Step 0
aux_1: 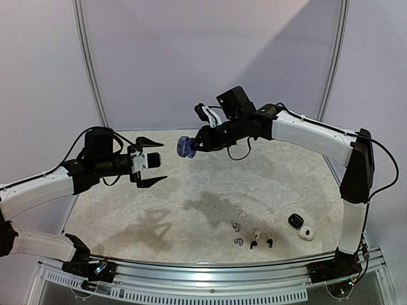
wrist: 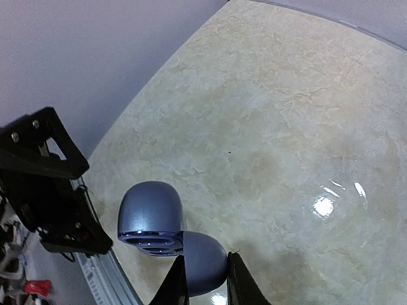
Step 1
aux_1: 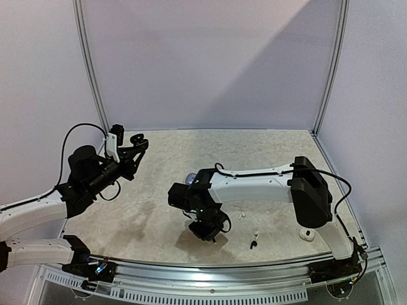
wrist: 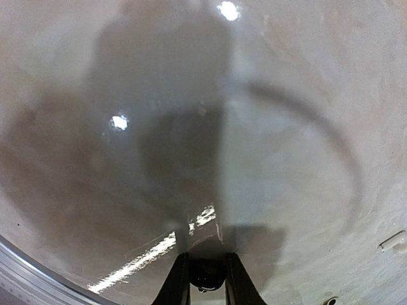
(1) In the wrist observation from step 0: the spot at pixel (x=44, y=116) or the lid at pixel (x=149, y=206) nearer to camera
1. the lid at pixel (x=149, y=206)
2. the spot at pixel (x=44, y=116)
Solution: 1. the lid at pixel (x=149, y=206)
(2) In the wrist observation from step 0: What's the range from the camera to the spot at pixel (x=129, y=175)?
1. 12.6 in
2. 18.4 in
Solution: 2. 18.4 in
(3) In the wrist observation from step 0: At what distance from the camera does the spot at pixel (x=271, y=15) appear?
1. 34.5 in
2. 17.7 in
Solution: 2. 17.7 in
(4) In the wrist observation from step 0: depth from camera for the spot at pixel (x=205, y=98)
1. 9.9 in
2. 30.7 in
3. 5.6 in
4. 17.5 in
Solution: 4. 17.5 in
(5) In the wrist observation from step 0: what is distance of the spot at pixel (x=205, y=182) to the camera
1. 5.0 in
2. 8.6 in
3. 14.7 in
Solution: 3. 14.7 in
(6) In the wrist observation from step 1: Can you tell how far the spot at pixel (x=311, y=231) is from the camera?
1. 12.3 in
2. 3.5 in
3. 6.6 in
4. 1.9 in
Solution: 2. 3.5 in
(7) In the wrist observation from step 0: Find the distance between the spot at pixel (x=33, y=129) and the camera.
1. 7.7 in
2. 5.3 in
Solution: 2. 5.3 in
